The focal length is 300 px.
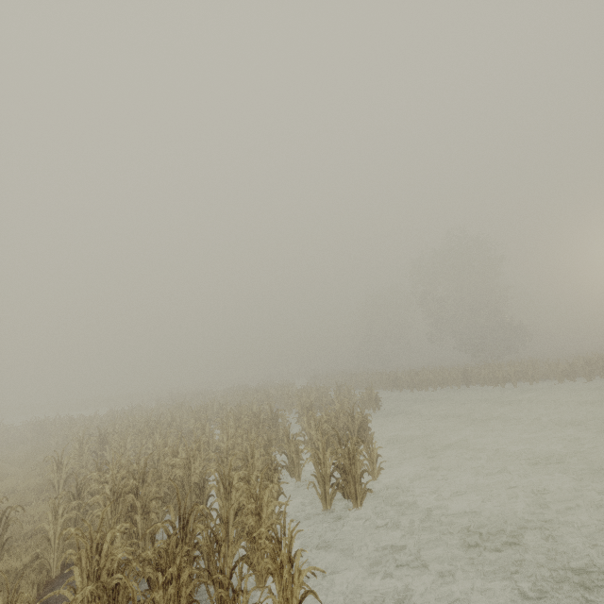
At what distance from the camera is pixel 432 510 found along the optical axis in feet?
24.8

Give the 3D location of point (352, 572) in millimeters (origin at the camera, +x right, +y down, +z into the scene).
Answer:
(939, 5029, 5617)

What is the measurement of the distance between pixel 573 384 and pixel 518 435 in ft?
47.7

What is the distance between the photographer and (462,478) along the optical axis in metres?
9.11

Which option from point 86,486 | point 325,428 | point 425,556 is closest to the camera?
point 425,556

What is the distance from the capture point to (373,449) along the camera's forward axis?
31.1 ft

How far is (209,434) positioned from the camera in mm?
11391

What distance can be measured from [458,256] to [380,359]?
2332 centimetres

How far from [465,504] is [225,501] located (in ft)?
19.8

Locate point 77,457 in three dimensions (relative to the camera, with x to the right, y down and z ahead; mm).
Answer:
(-8054, 5578, 10852)

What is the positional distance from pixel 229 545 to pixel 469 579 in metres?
4.16

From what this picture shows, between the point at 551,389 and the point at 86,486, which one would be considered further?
the point at 551,389

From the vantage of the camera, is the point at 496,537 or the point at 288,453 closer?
the point at 496,537

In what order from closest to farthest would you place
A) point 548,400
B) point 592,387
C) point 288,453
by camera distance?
point 288,453 < point 548,400 < point 592,387

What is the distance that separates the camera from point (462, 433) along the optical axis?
13516 millimetres

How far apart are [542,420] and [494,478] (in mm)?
7678

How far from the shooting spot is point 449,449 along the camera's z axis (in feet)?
38.4

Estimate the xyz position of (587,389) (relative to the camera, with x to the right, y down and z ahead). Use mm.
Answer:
(18965, 5799, 20062)

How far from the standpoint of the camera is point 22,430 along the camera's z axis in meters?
22.0

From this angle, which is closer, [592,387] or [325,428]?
[325,428]

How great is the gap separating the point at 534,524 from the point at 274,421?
32.8 feet

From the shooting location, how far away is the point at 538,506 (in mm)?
7281
